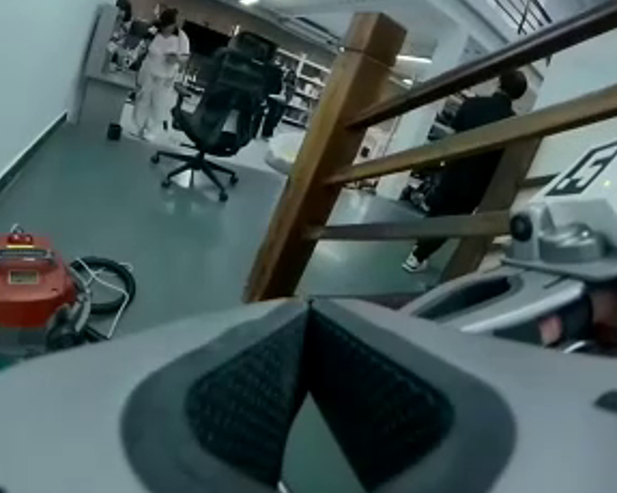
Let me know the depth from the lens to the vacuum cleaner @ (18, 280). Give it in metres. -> Close to 0.538 m.
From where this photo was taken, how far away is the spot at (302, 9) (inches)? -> Estimated at 173.9 in.
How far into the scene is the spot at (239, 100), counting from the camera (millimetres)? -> That's 1943 mm.
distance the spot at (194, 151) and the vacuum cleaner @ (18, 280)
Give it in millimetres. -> roughly 2207 mm
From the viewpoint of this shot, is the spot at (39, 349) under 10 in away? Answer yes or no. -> no
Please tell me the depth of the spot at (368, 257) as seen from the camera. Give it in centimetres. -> The depth is 254.9 cm.
